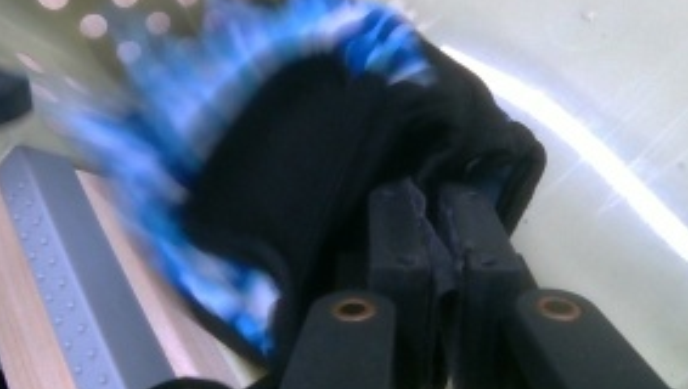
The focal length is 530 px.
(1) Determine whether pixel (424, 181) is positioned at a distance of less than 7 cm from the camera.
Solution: No
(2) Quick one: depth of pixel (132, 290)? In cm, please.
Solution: Pixel (132, 290) sits about 12.0 cm away.
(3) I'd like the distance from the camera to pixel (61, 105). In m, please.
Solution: Close to 0.162 m.
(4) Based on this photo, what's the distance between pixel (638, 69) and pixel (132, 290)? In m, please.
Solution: Just about 0.157 m.
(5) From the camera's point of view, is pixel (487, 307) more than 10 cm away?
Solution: No
